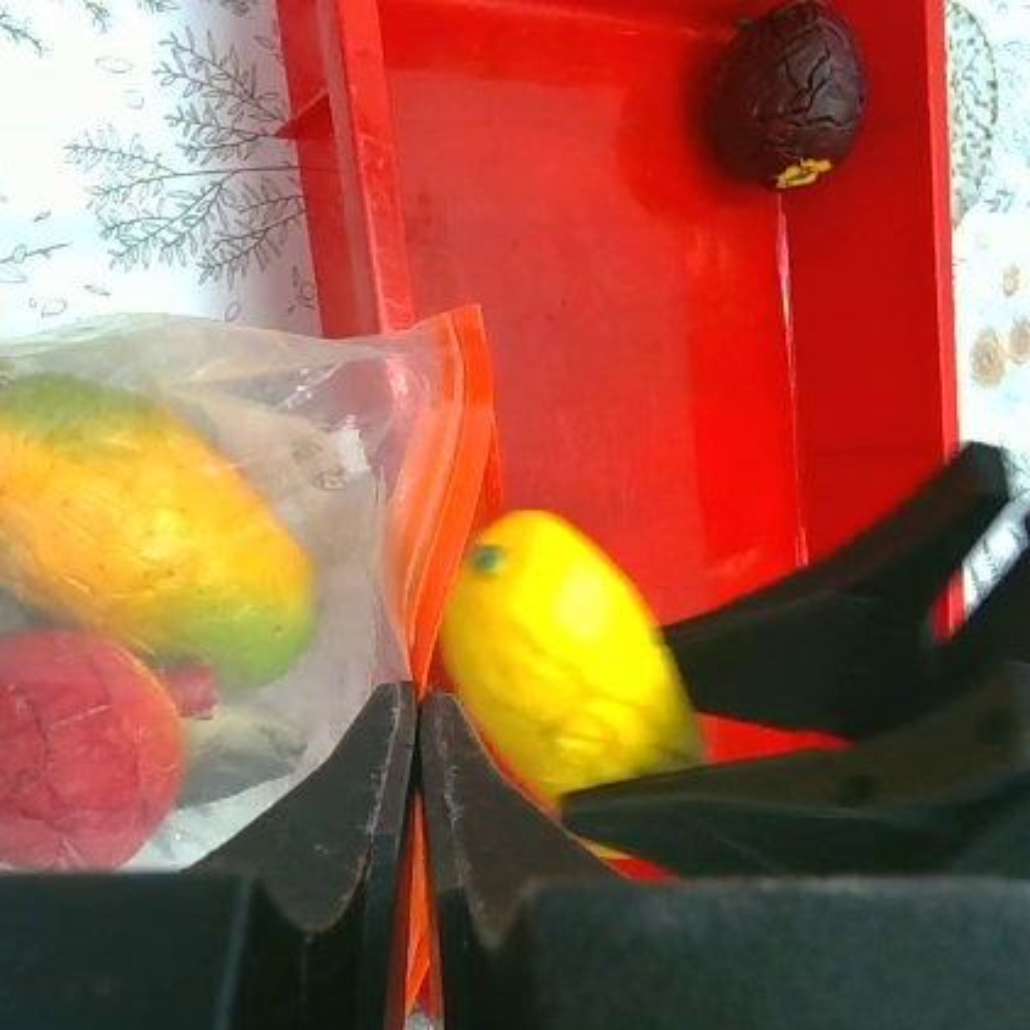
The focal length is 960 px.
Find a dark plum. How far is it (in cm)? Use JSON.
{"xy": [787, 86], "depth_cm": 39.0}
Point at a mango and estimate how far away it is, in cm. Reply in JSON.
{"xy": [115, 525], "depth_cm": 23.5}
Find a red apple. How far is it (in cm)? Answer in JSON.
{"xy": [42, 745], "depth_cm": 22.5}
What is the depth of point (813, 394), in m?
0.471
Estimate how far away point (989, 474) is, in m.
0.217
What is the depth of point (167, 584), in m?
0.242
